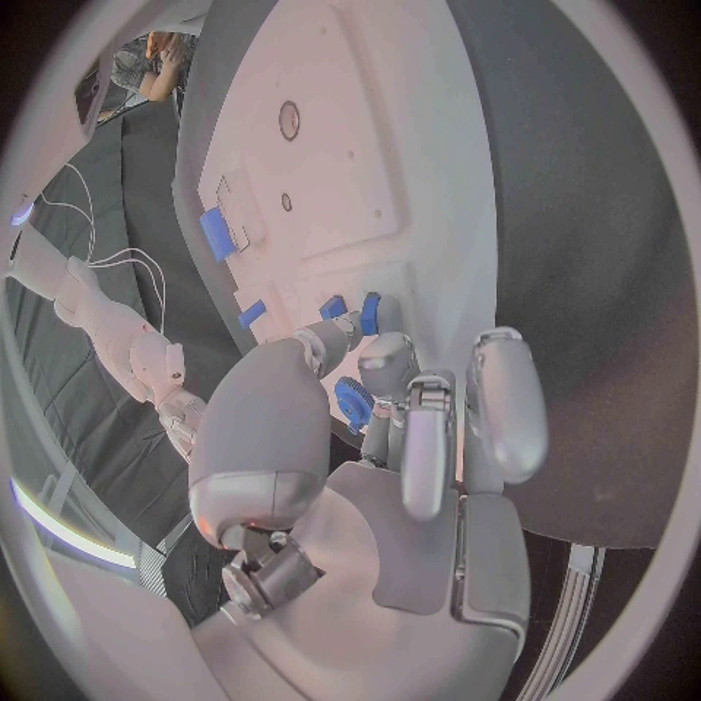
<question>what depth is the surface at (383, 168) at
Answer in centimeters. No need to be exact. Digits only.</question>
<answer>8</answer>
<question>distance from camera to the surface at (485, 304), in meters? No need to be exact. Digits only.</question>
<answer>0.09</answer>
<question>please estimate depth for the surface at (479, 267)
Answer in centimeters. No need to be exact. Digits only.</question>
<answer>9</answer>
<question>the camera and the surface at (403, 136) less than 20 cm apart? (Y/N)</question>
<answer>Y</answer>
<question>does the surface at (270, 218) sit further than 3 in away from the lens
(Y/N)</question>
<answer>Y</answer>
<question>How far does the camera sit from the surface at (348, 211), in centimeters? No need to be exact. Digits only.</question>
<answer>11</answer>
